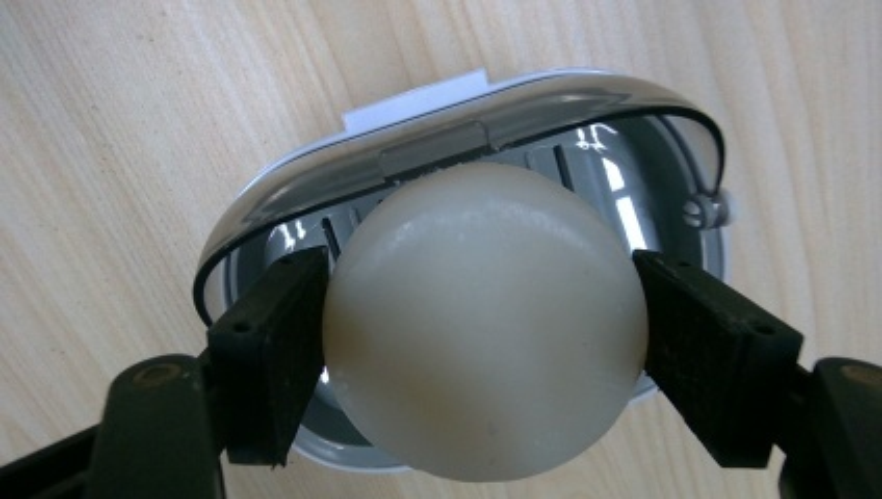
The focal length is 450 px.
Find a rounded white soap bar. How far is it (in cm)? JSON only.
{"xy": [485, 306], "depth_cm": 7.6}
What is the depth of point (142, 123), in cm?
14.3
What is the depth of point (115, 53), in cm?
13.7
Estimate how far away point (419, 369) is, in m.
0.079
